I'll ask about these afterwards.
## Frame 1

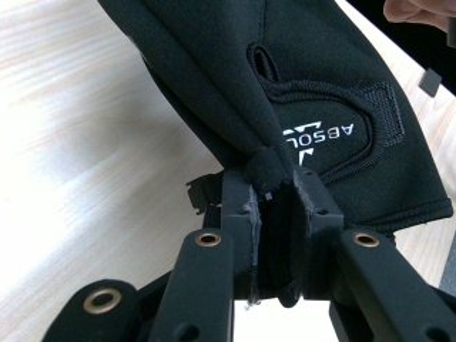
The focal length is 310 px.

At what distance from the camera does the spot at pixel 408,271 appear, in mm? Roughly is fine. 60
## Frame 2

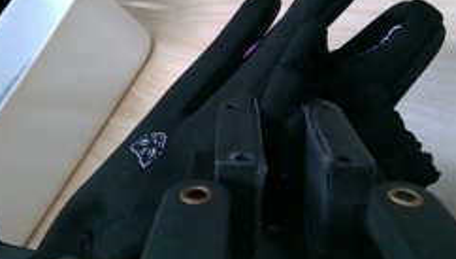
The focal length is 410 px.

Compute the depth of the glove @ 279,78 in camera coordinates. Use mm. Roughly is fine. 99
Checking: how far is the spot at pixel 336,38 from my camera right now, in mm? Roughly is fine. 269
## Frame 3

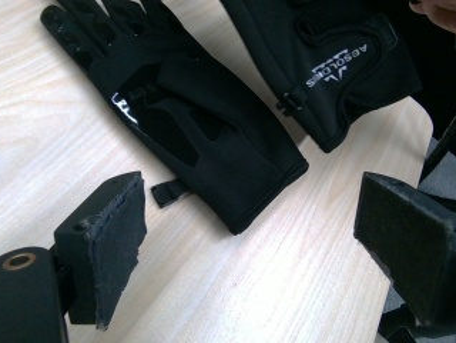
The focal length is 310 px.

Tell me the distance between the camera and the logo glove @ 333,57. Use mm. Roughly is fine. 192
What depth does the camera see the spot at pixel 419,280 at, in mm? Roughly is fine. 76
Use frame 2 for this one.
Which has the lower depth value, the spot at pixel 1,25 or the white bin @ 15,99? white bin @ 15,99
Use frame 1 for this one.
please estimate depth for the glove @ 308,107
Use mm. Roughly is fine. 119
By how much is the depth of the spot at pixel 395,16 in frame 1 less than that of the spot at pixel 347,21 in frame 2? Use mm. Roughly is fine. 78
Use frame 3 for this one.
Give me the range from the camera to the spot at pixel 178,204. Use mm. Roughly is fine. 184
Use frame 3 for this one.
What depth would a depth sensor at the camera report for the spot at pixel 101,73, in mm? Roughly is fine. 189
